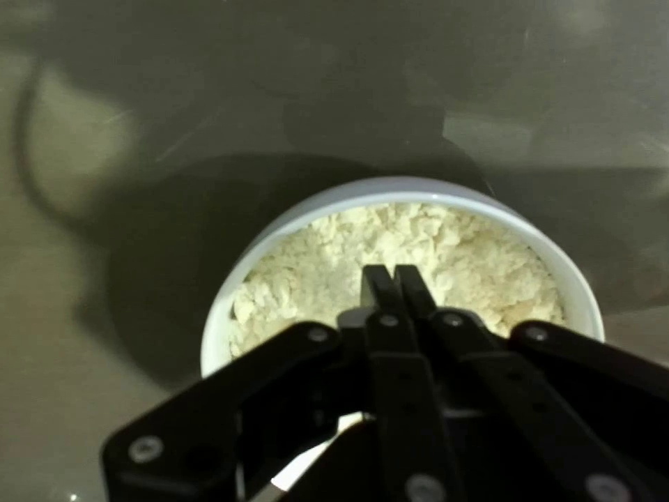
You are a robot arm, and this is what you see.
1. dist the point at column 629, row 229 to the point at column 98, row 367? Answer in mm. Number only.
296
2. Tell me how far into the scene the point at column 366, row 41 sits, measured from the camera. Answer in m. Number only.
0.222
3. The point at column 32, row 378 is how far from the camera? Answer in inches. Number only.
11.7
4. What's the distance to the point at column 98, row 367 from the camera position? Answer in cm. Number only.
29.4
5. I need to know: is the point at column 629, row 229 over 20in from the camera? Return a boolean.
False
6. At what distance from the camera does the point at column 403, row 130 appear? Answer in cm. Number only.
23.8
